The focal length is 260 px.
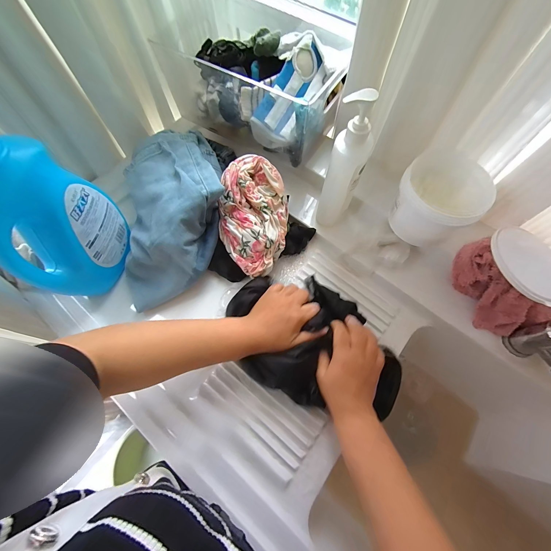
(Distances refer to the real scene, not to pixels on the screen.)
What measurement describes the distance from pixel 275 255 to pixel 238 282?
0.282 feet

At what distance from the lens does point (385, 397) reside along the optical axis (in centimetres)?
39.4

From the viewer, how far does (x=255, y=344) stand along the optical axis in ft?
1.21

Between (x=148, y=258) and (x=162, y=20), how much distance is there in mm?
437

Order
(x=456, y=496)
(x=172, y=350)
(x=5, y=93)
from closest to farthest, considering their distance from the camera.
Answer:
(x=172, y=350), (x=5, y=93), (x=456, y=496)

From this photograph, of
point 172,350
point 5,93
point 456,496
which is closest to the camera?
point 172,350

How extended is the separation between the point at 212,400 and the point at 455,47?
0.57 m

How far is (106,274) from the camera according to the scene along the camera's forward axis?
456 mm

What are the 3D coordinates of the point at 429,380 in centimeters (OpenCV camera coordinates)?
(33.3, 22.7, 56.8)

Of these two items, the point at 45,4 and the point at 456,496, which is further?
the point at 456,496

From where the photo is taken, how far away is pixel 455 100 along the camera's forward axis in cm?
36.5

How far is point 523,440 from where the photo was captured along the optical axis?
1.502 ft

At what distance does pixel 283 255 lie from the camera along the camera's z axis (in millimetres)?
496

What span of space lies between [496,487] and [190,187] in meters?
0.76

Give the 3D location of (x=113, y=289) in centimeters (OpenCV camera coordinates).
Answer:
(-29.3, 2.5, 47.6)

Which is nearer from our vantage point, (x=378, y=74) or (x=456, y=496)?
(x=378, y=74)

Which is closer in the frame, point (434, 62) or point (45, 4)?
point (434, 62)

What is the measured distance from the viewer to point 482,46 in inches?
12.00

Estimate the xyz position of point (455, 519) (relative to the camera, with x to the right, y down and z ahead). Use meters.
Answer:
(0.345, 0.466, 0.502)

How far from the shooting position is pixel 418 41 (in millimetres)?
339

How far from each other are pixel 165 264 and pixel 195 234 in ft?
0.23

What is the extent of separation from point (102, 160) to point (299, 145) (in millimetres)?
413

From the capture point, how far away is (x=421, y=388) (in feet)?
1.84
